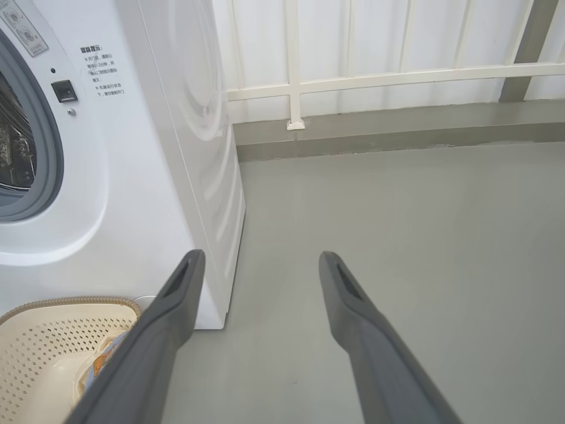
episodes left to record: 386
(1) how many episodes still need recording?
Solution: There are 386 episodes left to record.
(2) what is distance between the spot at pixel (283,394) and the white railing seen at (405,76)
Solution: 1037 mm
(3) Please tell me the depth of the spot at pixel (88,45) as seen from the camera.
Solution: 253 mm
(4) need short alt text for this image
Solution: Two gripper fingers reach over a grey floor beside a front-loading washer, a basket and a pale railing.
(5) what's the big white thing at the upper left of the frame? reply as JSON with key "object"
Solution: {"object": "washing machine"}
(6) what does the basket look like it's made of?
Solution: Cream-coloured plastic
